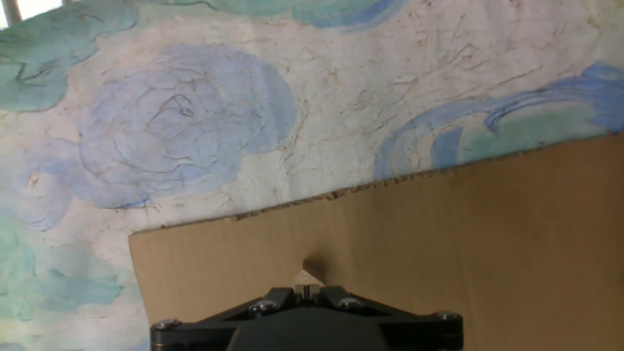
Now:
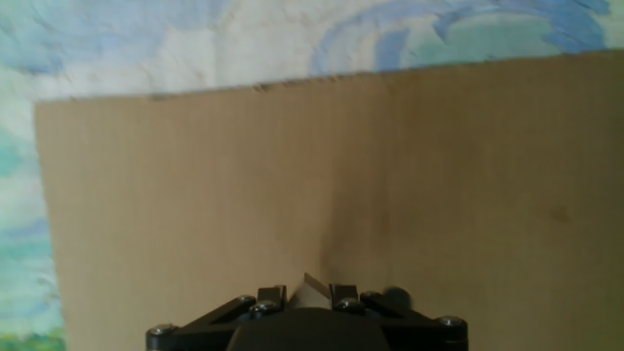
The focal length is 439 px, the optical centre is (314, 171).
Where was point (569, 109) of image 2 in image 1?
[618, 182]
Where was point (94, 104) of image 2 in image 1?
[183, 229]
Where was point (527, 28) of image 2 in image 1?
[572, 113]
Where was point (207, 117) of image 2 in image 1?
[285, 228]
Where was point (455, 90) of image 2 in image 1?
[511, 177]
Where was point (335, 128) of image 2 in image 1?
[403, 223]
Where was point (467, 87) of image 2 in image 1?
[521, 173]
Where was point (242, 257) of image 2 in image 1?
out of view
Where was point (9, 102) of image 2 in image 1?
[105, 237]
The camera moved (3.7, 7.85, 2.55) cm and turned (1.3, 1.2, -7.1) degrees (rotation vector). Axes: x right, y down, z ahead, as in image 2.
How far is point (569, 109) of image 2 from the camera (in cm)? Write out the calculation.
In image 1: (618, 182)
Lens distortion: small
Corrected for the turn = (618, 182) rotated by (-1.3, -1.2, 7.1) degrees = (601, 228)
Shift in y = 228 - 109 = 119 px
Pixels from centre = 228 - 171 = 57 px
Depth = (focal length * move down - pixels from centre * move ahead) / shift = (439 * 7.85 - 57 * 2.55) / 119 = (3446.15 - 145.35) / 119 = 3300.8 / 119 = 27.7 cm
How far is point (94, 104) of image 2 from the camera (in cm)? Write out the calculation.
In image 1: (183, 229)
Lens distortion: small
Corrected for the turn = (183, 229) rotated by (-1.3, -1.2, 7.1) degrees = (166, 222)
Shift in y = 222 - 104 = 118 px
Pixels from centre = 222 - 171 = 51 px
Depth = (focal length * move down - pixels from centre * move ahead) / shift = (439 * 7.85 - 51 * 2.55) / 118 = (3446.15 - 130.05) / 118 = 3316.1 / 118 = 28.1 cm
